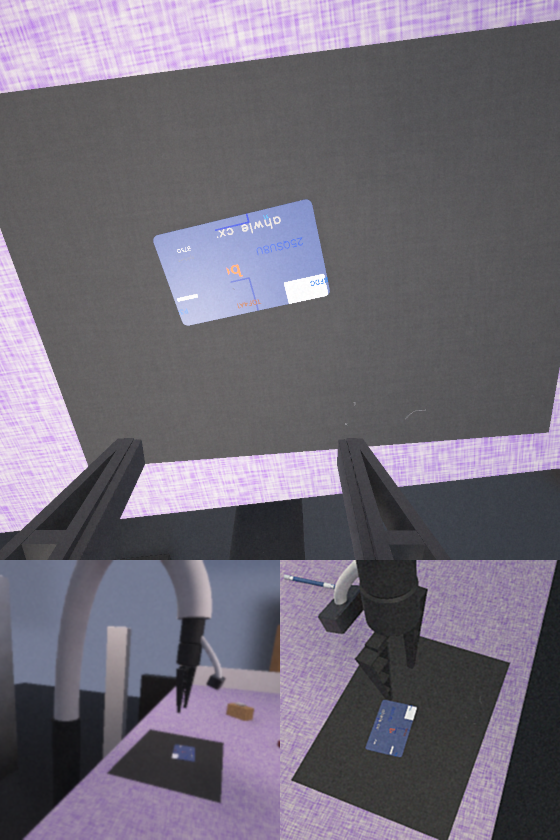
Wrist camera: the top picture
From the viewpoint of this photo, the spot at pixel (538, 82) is 16.0 centimeters away.
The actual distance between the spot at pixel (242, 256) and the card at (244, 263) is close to 0.4 centimeters.
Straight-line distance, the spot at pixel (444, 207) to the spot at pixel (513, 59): 6.9 centimeters.
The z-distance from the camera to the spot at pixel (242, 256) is 18.7 centimeters.
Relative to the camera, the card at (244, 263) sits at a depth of 18.9 centimeters.
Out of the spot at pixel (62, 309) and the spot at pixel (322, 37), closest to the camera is the spot at pixel (322, 37).
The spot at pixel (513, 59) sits 15.7 centimeters from the camera.
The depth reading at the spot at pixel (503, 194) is 17.6 centimeters.
